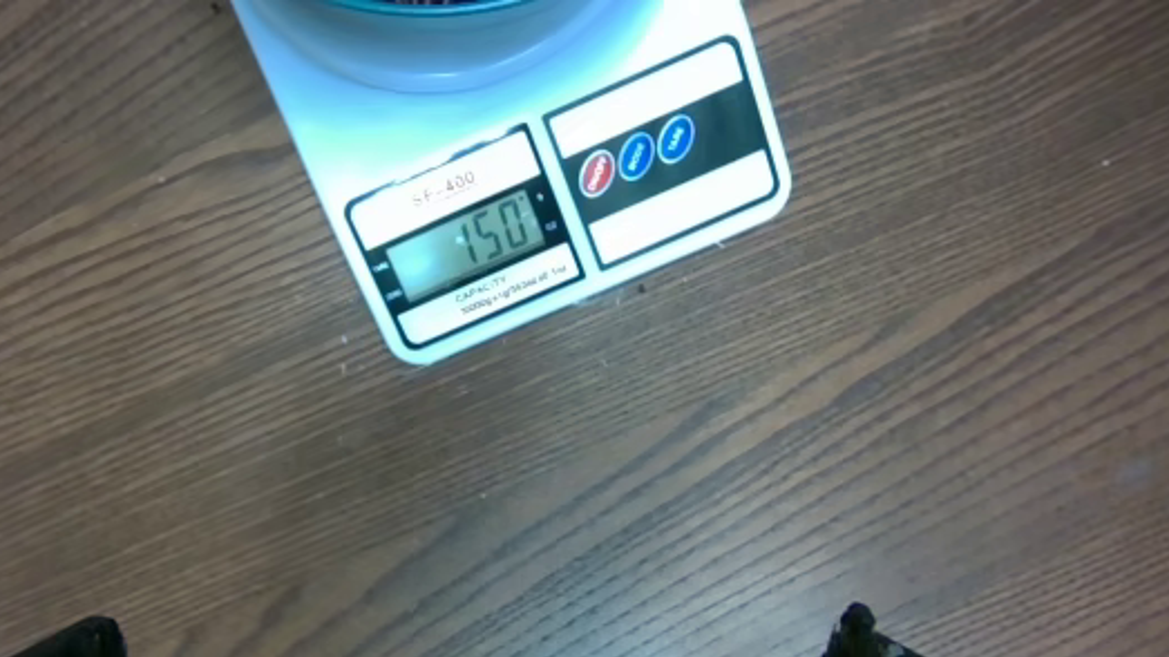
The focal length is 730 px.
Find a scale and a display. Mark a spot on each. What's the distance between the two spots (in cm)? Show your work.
Scale: pixel (537, 135), depth ≈ 24.4 cm
Display: pixel (492, 233), depth ≈ 25.2 cm
Offset in the image plane ≈ 3.5 cm
Depth offset = 25.2 - 24.4 = 0.8 cm
Total distance = √(offset in the image plane² + depth offset²) = √(3.5² + 0.8²) = 3.6 cm
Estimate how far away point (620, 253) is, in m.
0.26
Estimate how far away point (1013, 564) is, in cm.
29.2
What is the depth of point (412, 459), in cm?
28.5
